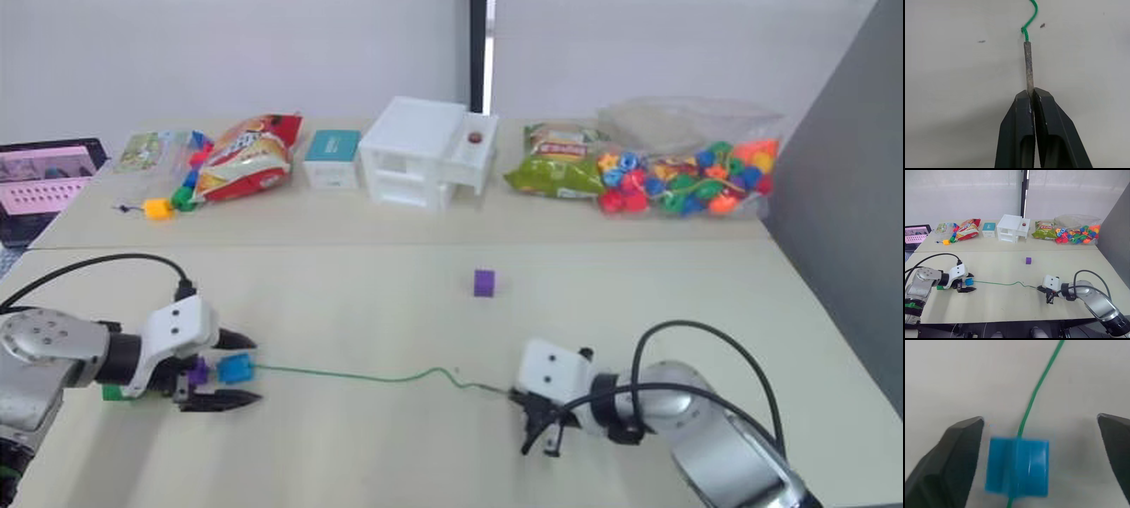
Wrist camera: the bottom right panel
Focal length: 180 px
> How wide must the gripper open to fit around the blue block at column 1017, row 466 (metres)? Answer in a sentence.
I'd put it at 0.032 m.
